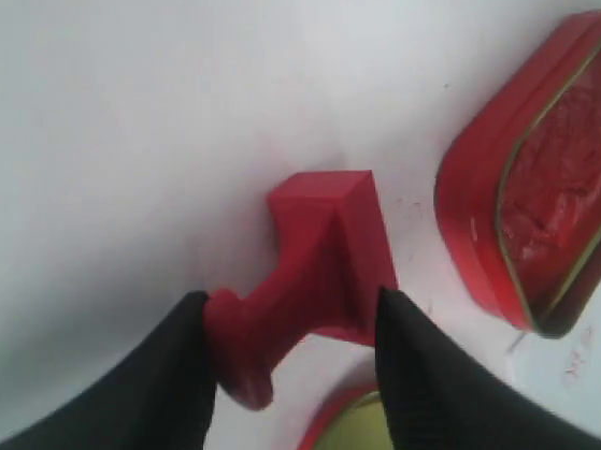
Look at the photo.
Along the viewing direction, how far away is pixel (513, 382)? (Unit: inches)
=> 9.2
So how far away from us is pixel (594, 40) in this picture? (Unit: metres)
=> 0.192
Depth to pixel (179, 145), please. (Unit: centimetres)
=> 12.3
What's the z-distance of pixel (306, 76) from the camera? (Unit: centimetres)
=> 14.1
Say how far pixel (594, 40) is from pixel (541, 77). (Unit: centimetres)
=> 2.7
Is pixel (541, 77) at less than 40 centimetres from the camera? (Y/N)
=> Y.
